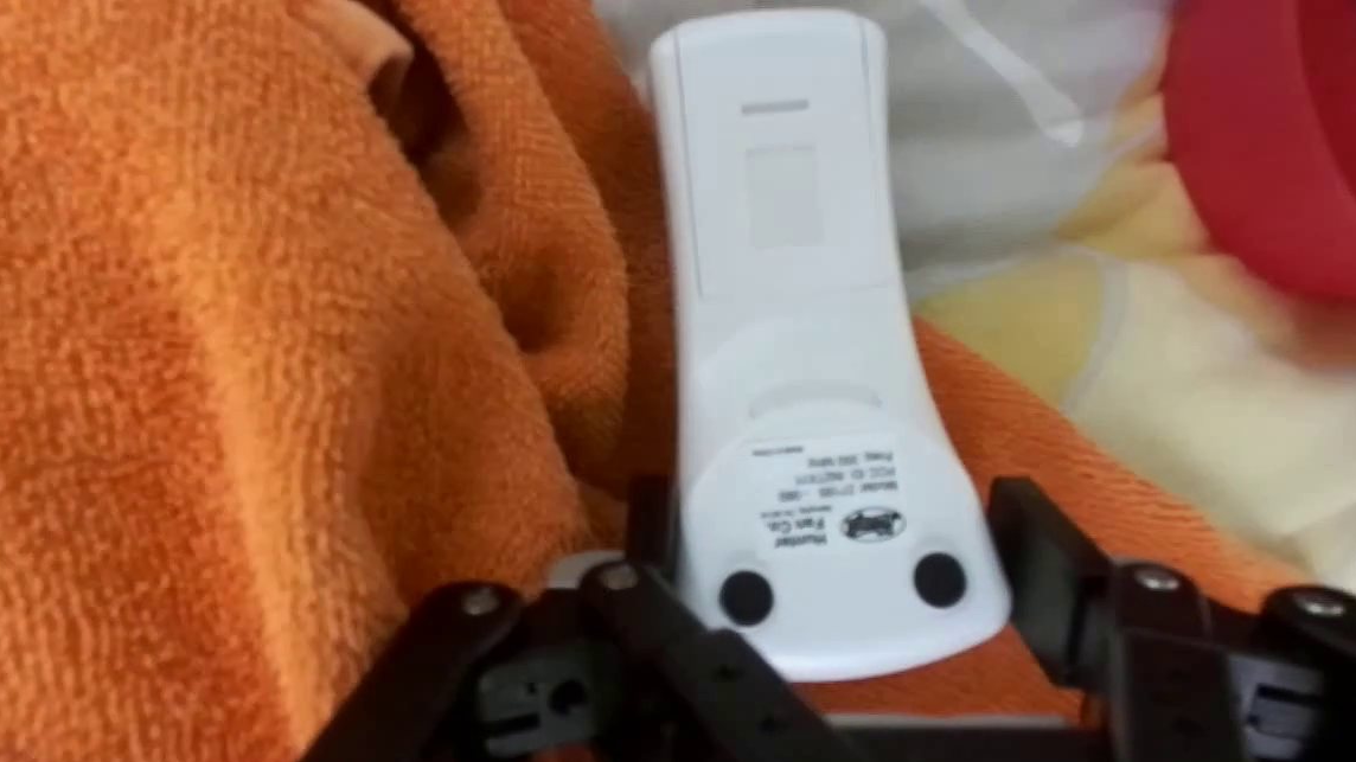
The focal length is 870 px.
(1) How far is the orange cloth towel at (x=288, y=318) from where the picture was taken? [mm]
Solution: Around 115 millimeters.
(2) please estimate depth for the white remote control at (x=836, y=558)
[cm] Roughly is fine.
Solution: Around 14 centimeters.
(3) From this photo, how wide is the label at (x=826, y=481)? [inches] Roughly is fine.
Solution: Around 1 inch.
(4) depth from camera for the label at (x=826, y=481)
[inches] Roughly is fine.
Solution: Around 6 inches.
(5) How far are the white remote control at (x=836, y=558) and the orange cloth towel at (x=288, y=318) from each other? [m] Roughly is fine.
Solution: Around 0.09 meters.
